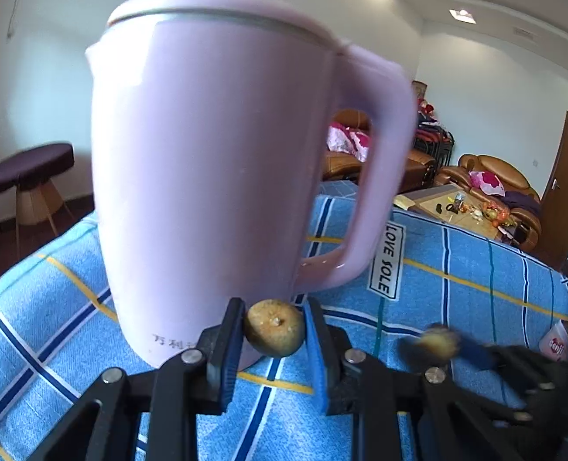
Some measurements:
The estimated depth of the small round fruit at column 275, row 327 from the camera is 0.10 m.
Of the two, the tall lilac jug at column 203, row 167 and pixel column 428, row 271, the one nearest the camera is the tall lilac jug at column 203, row 167.
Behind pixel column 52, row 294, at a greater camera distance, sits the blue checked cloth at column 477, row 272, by 0.11 m.
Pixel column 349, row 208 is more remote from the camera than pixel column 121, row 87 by 0.23 m.
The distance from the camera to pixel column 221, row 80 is 0.08 m.
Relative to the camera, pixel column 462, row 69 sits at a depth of 2.86 m.
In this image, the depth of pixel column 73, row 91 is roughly 1.17 m.
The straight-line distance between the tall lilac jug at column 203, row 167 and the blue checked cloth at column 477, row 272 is 0.32 m.
